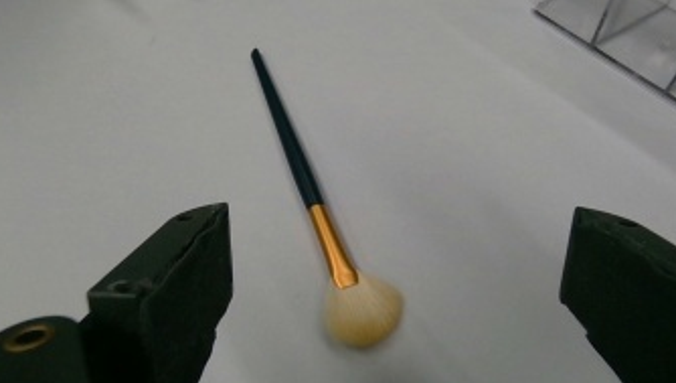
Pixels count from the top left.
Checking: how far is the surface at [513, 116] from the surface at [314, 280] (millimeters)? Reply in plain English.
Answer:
The vector from the surface at [513, 116] to the surface at [314, 280] has a length of 114 millimetres.
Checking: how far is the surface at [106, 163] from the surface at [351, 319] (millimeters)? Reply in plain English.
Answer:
The vector from the surface at [106, 163] to the surface at [351, 319] has a length of 139 millimetres.
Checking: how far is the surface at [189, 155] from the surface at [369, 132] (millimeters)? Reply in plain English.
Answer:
The vector from the surface at [189, 155] to the surface at [369, 132] has a length of 83 millimetres.
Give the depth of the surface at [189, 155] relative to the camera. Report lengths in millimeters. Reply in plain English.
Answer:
The camera sees the surface at [189, 155] at a depth of 204 millimetres.
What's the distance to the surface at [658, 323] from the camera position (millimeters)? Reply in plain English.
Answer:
The distance between the camera and the surface at [658, 323] comes out to 67 millimetres.
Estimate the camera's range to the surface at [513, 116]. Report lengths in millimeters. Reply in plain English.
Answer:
Relative to the camera, the surface at [513, 116] sits at a depth of 194 millimetres.
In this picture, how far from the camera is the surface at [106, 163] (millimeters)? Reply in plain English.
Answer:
The range from the camera to the surface at [106, 163] is 208 millimetres.
